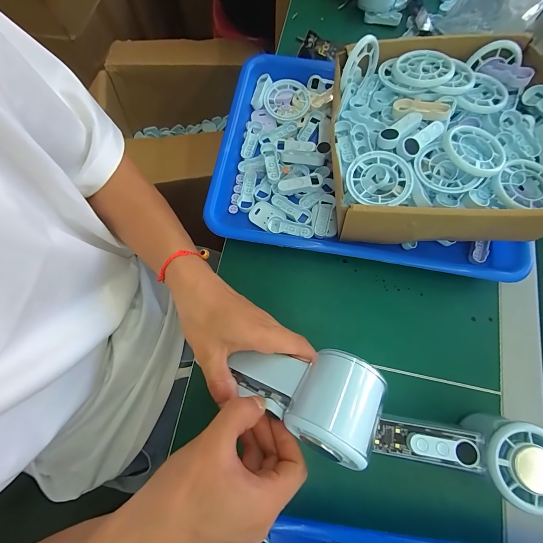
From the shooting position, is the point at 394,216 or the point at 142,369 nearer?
the point at 394,216

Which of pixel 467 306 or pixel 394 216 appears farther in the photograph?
pixel 467 306

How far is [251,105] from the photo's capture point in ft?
1.18

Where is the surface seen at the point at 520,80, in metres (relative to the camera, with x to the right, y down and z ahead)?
(0.240, -0.184, 0.275)

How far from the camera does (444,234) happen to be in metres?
0.26

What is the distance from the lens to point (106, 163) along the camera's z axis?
0.895 ft

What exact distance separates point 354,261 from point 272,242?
0.311 feet

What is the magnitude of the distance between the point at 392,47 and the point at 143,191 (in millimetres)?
294

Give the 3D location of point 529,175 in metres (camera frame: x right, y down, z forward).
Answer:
(0.236, -0.088, 0.261)

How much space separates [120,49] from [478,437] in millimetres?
949

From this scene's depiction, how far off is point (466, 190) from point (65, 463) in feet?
1.53

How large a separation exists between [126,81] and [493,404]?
89.9 centimetres

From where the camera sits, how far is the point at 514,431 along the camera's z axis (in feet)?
0.70

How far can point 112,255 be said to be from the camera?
0.999 feet

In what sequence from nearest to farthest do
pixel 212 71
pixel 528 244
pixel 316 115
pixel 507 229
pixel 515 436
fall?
pixel 515 436, pixel 507 229, pixel 528 244, pixel 316 115, pixel 212 71

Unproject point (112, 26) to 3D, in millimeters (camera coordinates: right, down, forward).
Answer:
(-513, -793, 921)

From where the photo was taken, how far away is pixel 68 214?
0.830 feet

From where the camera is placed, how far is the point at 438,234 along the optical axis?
0.26 meters

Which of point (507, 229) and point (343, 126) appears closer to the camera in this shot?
point (507, 229)

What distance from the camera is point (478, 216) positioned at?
227mm

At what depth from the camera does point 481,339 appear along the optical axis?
0.29 metres

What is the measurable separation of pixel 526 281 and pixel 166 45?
34.88 inches

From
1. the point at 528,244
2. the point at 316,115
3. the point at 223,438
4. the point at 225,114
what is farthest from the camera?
the point at 225,114
